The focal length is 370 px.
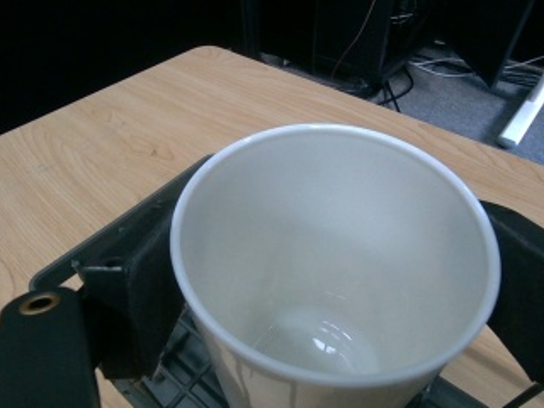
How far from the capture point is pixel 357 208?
111 millimetres

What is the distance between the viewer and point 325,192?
11.1 cm

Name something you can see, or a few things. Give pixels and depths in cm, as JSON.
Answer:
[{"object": "empty white cup", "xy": [335, 247], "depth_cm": 12.6}]

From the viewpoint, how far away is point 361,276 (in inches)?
4.98

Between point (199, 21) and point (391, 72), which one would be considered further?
point (391, 72)

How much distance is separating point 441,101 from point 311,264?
1.601 m

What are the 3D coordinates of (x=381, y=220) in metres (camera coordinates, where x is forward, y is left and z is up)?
(0.107, -0.032, -0.005)

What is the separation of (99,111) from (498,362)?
16.22 inches

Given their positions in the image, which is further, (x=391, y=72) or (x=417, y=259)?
(x=391, y=72)

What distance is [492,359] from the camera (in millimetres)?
205

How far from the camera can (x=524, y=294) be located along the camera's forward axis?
0.072 metres

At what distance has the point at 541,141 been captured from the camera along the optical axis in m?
1.289

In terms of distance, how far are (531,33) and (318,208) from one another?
1.909 m

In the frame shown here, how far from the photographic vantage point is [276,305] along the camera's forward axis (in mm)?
143

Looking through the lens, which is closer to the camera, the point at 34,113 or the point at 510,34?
the point at 34,113

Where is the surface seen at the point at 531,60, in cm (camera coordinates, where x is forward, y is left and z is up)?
(153.7, -111.9, 62.0)

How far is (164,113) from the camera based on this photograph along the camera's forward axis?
0.393 meters

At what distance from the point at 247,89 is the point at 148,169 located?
161 millimetres
